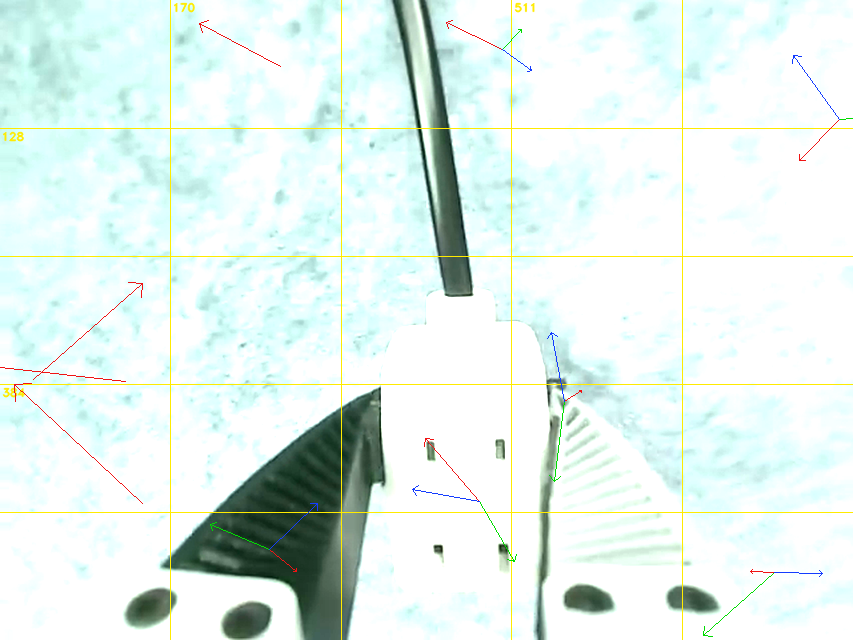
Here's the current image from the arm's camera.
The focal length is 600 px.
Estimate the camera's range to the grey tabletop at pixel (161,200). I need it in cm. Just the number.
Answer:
12.2
